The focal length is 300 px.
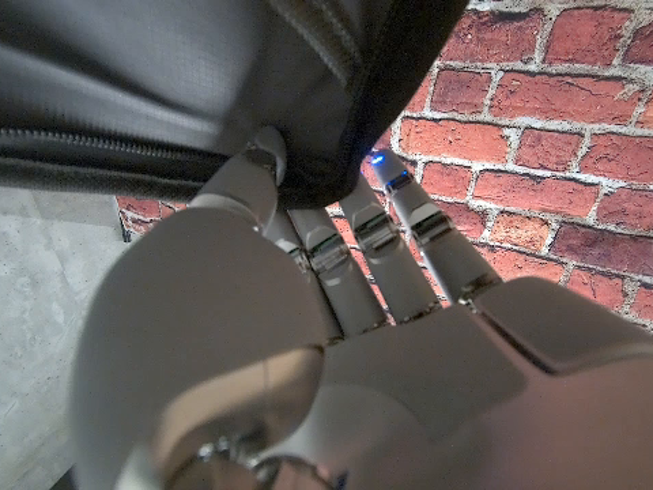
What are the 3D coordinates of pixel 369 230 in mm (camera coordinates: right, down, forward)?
(17, -5, 123)

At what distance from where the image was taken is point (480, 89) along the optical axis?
476 millimetres

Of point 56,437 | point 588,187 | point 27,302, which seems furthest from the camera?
point 56,437

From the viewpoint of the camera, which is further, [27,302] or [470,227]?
[27,302]

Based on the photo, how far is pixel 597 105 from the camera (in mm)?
431

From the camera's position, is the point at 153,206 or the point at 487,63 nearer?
the point at 487,63

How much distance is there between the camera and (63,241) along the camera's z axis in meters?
0.884

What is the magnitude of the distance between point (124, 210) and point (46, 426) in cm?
69.8

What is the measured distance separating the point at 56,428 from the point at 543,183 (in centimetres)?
152.6

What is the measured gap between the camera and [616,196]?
0.466 m

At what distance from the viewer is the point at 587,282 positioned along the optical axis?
52.0cm

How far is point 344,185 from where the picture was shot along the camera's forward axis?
0.130 metres

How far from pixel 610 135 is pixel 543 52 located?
0.149 meters

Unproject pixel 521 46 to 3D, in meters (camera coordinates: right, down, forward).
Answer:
(0.282, -0.262, 0.437)

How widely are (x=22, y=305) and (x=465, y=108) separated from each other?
1160mm

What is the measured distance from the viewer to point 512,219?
53.7 centimetres

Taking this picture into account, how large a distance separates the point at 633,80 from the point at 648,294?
0.313 m

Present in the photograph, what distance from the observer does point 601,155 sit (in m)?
0.451

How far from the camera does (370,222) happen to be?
0.124 m

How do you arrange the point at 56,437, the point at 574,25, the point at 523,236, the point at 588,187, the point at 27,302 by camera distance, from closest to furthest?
the point at 574,25, the point at 588,187, the point at 523,236, the point at 27,302, the point at 56,437

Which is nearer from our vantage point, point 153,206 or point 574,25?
point 574,25

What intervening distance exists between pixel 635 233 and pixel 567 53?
0.931ft

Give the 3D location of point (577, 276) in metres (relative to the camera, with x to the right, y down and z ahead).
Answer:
(0.442, 0.052, 0.523)
